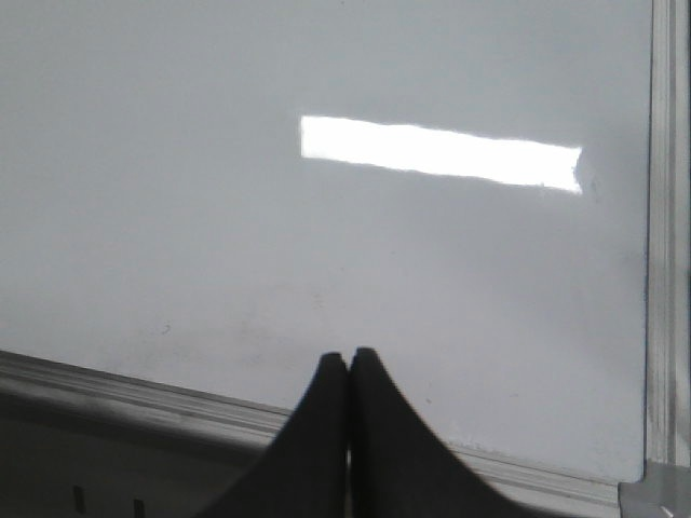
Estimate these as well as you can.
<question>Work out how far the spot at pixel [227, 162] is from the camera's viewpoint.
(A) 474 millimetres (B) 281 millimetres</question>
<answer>B</answer>
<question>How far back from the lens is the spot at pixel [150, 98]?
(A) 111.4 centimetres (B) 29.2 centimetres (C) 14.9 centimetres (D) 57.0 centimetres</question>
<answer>B</answer>
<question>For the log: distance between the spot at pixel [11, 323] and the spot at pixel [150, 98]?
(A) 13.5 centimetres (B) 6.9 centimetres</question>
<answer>A</answer>
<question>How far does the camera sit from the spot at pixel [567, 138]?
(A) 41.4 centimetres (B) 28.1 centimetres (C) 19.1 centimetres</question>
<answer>B</answer>
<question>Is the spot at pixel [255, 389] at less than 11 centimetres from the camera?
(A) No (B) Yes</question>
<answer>A</answer>
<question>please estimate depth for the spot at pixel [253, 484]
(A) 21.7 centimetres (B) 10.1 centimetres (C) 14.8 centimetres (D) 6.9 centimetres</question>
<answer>D</answer>
